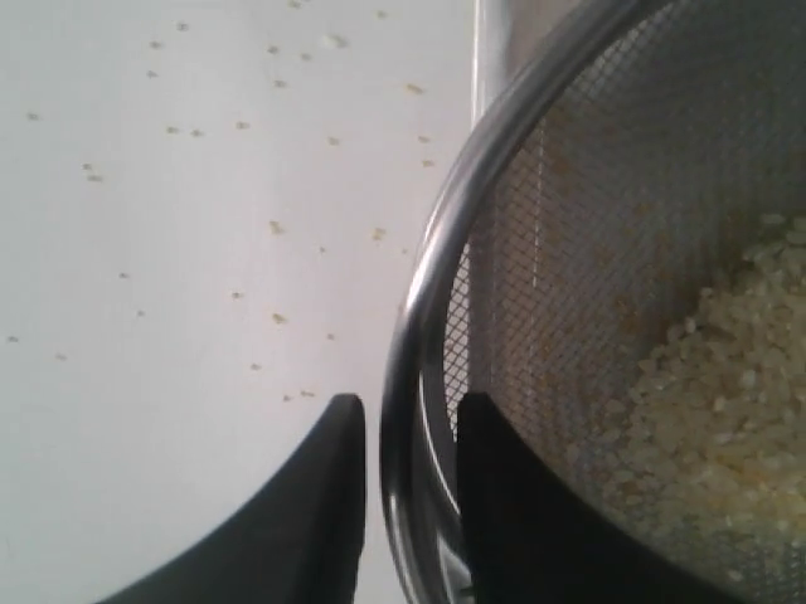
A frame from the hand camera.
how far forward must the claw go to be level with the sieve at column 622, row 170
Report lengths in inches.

Around 1.9 inches.

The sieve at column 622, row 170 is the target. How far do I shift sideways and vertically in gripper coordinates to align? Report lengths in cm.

5.2 centimeters right, then 4.3 centimeters up.

